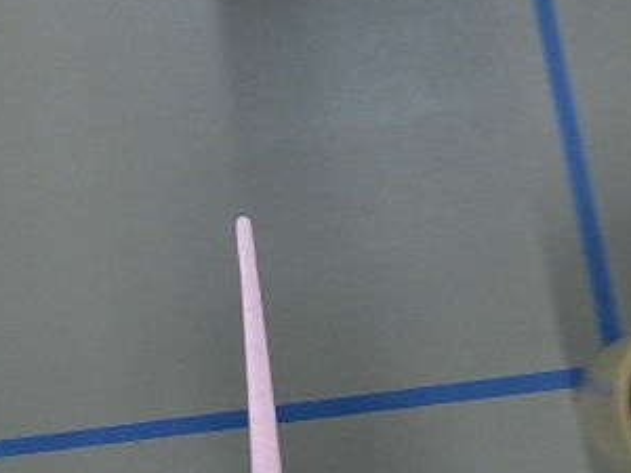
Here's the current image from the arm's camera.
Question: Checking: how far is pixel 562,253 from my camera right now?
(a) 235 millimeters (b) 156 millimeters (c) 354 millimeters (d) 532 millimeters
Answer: d

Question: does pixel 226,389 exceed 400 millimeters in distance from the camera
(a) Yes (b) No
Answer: a

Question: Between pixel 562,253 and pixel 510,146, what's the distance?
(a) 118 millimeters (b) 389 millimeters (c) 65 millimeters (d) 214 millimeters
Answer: c

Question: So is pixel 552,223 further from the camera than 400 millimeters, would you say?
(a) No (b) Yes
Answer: b

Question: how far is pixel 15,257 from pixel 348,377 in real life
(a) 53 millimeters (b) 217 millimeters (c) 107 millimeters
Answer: b

